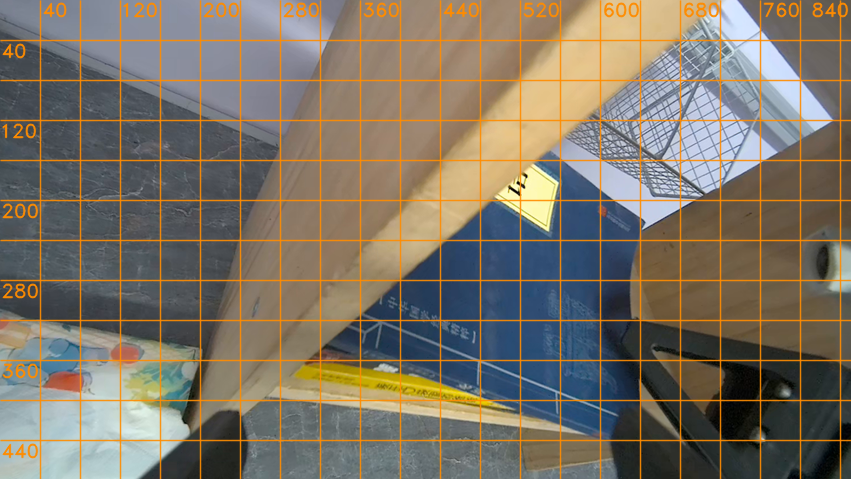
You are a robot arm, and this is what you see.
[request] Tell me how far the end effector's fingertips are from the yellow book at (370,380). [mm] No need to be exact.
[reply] 85 mm
